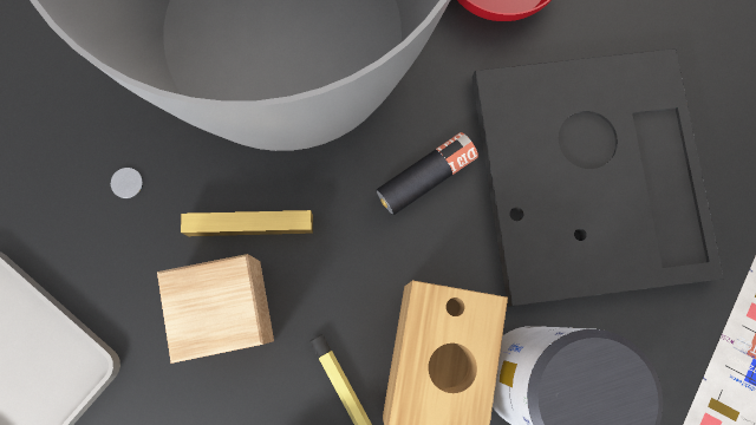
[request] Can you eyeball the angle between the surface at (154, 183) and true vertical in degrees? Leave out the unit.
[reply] 90
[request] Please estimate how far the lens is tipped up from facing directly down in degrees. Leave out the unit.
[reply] 9
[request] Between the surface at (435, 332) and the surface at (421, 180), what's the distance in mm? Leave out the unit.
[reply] 108
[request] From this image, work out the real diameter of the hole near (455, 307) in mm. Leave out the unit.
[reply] 11
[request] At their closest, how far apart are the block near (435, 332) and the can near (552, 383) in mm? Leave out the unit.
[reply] 4
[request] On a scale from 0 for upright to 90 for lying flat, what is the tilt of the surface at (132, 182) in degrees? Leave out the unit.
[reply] 90
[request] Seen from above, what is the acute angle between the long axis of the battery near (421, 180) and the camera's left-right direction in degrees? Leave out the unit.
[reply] 35
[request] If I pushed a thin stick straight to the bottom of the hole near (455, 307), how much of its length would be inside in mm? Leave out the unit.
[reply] 18
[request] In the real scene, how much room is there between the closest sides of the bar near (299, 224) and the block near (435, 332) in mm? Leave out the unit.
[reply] 71
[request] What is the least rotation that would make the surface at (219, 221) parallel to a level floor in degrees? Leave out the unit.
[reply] 0
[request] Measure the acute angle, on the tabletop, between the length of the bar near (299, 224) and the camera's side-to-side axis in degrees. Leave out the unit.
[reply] 2
